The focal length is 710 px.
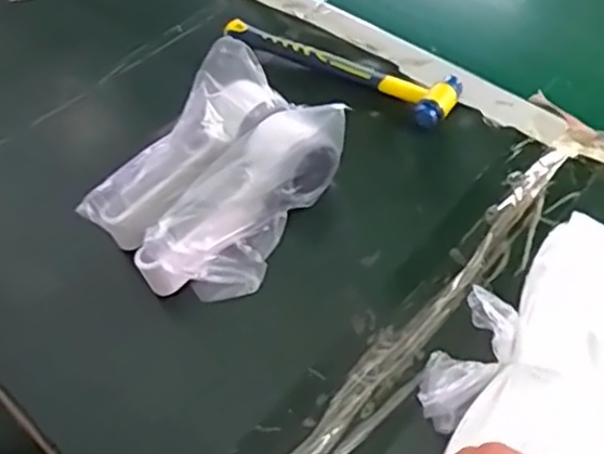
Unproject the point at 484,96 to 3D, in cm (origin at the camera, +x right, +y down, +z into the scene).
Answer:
(16.7, -11.8, 62.8)

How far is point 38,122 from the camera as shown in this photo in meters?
0.687

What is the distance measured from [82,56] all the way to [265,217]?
305 mm

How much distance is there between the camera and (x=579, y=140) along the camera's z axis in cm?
57.8

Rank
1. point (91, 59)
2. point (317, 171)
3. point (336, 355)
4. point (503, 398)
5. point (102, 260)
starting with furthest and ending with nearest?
point (91, 59) > point (102, 260) > point (317, 171) > point (336, 355) > point (503, 398)

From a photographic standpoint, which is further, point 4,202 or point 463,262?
point 4,202

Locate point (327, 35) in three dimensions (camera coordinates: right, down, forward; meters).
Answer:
(0.026, -0.195, 0.710)

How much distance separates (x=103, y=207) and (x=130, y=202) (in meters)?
0.019

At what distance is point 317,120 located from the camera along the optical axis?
0.520 m

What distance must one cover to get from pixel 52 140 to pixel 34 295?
0.138 meters

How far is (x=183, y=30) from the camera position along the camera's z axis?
0.745m

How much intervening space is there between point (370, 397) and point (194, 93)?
0.271m

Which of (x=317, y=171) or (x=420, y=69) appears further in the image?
(x=420, y=69)

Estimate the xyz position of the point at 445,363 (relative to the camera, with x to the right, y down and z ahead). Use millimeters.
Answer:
(95, 88, 471)

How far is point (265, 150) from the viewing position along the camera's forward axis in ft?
1.763

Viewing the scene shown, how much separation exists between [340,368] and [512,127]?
25.8cm

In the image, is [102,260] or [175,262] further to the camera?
[102,260]

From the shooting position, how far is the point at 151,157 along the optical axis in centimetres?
55.8

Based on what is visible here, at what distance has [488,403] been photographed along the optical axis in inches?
16.47

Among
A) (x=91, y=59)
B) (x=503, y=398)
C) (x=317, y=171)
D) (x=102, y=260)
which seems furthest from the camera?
(x=91, y=59)

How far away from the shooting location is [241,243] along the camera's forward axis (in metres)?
0.551

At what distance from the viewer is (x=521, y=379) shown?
0.417 m

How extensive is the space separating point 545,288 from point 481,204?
136 mm
